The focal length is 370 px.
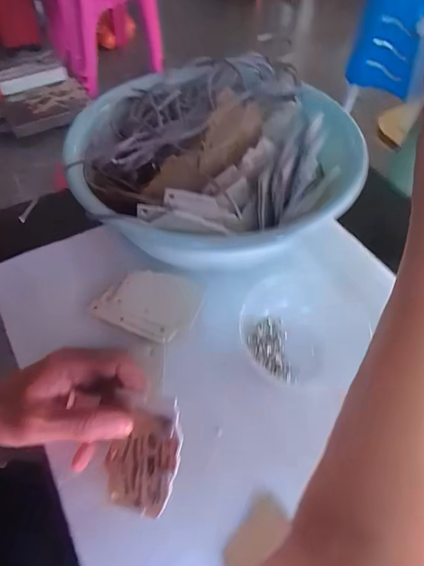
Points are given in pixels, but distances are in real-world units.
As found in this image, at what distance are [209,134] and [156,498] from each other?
31.3 cm

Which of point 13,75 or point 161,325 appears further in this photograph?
point 13,75

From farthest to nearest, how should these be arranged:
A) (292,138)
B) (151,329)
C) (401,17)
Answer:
1. (401,17)
2. (292,138)
3. (151,329)

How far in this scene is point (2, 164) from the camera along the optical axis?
184.5 cm

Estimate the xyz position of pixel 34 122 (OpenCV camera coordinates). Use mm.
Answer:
(-859, -776, 1817)

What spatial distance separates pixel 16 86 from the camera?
1.930 meters

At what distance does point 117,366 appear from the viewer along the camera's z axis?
27.1 cm

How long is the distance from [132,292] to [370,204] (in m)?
0.361

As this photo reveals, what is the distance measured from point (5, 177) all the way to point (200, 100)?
1.734m

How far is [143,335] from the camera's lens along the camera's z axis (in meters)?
0.356

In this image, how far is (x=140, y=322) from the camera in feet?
1.184

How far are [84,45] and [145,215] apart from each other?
2.588 meters

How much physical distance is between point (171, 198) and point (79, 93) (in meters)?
1.872

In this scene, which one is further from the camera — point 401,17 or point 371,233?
point 401,17

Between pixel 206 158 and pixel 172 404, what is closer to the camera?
pixel 172 404

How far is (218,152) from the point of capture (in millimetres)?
375

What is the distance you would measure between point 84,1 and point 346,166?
7.883ft

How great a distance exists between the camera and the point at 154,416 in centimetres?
26.1

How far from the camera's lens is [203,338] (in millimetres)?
347

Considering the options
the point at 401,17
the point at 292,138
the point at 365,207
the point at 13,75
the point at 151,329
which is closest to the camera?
the point at 151,329

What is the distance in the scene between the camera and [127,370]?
0.270 meters

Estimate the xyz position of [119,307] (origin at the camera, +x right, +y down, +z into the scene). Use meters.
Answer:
(-0.093, 0.025, 0.374)

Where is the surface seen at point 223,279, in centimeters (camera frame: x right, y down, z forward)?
(1.2, -0.4, 37.4)
